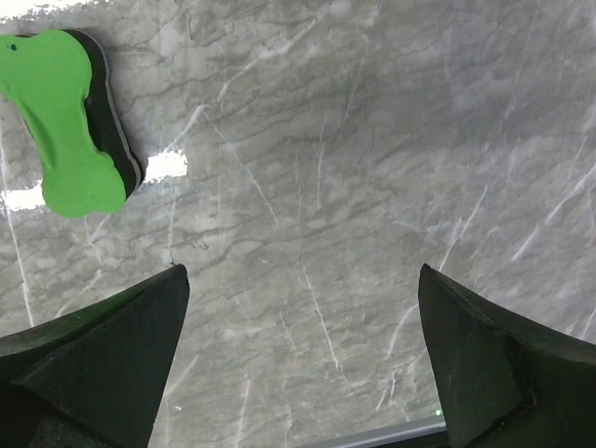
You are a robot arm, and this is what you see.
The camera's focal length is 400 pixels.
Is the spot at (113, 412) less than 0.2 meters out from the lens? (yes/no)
yes
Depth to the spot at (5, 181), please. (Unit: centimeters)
Close to 19.1 centimeters.
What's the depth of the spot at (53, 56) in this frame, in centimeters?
Estimated at 15.0 centimeters.
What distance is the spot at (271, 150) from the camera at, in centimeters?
Estimated at 19.4 centimeters.
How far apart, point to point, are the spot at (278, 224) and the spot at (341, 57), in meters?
I get 0.087 meters.
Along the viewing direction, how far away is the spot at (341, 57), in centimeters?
That's 17.6 centimeters.
